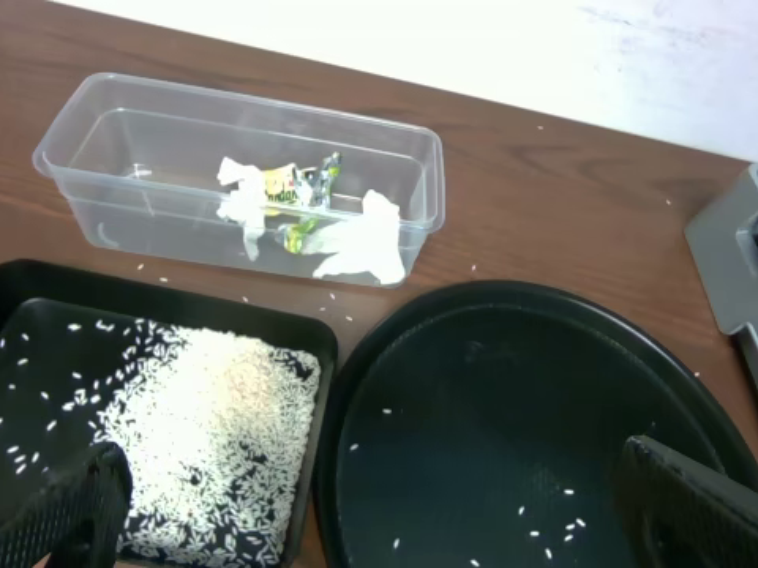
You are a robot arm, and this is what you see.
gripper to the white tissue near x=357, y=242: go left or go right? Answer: left
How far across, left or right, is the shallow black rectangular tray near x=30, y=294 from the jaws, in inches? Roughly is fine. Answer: left: 11
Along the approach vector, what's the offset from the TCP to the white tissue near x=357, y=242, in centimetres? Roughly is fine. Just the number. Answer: 34
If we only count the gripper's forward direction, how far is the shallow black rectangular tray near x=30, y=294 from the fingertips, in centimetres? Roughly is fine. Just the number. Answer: 29
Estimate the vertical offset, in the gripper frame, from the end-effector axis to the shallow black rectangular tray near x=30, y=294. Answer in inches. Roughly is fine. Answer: down: 4
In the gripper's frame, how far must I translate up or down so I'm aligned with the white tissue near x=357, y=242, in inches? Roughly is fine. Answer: down: 3
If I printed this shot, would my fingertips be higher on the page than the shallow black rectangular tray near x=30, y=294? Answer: no
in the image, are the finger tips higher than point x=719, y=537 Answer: yes
